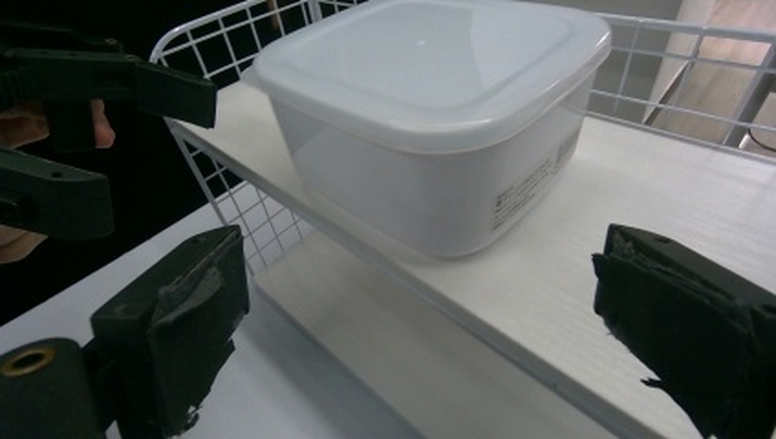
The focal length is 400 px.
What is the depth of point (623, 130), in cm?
21.1
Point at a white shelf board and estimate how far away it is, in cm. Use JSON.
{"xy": [661, 183], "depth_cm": 17.8}
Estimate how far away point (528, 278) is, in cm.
14.8
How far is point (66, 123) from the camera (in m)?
0.19
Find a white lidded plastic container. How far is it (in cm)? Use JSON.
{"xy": [431, 119], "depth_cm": 12.1}
